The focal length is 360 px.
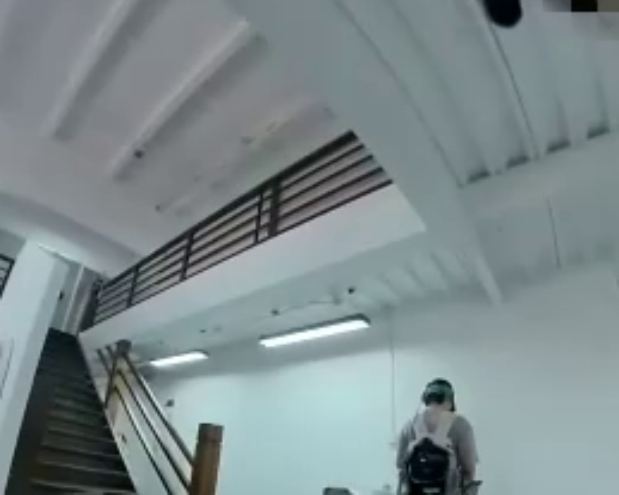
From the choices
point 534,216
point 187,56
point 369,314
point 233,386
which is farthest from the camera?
point 187,56

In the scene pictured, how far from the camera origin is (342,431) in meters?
3.149

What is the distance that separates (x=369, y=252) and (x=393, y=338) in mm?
1300

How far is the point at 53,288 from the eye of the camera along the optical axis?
1.811 meters

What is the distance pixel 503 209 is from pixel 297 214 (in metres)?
1.735

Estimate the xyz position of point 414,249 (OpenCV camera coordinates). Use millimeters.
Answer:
(684, 6, 2417)

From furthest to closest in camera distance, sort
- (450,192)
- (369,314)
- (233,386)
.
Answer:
(233,386) > (369,314) > (450,192)

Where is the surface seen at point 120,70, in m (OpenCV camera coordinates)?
(-2.860, -3.009, 5.204)

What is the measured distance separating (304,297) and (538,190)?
80.39 inches

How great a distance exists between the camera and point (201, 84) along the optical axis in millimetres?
5457

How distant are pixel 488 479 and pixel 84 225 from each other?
718.1 centimetres

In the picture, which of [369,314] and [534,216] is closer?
[534,216]

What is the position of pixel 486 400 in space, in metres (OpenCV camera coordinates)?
(1.437, 1.127, 2.650)

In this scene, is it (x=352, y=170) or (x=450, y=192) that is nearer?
(x=450, y=192)

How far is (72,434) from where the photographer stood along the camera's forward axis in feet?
8.868

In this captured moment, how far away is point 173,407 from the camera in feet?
15.131

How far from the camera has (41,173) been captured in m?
5.691

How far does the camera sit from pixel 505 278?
3060mm

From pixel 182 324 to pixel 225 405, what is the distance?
4.121 ft

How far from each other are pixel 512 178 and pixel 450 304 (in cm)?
149.5

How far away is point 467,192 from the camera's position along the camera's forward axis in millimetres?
2185

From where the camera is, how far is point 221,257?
3.730m

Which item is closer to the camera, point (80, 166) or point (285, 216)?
point (285, 216)
